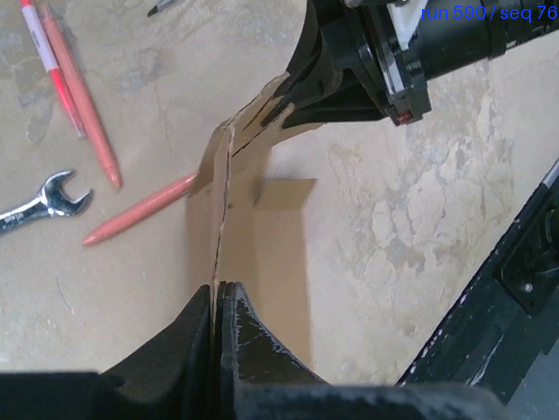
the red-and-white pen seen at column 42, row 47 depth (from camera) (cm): 31.4
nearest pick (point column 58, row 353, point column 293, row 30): point column 58, row 353
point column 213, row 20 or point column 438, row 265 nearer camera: point column 213, row 20
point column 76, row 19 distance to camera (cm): 33.4
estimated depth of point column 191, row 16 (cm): 37.2
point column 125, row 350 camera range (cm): 32.9
